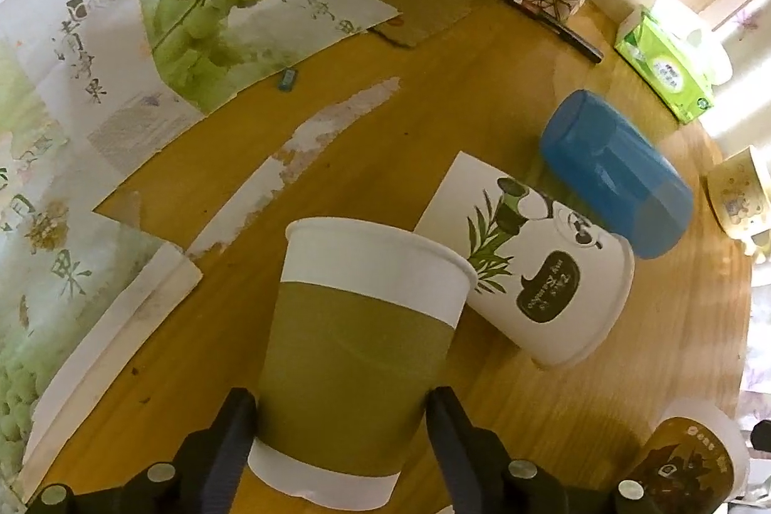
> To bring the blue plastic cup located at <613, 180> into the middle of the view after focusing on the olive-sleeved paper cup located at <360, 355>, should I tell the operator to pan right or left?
Right.
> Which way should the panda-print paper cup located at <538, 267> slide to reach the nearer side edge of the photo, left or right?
Right.
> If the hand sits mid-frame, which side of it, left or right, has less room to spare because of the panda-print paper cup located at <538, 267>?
Right.
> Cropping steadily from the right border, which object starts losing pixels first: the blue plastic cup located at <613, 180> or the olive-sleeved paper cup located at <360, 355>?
The blue plastic cup.
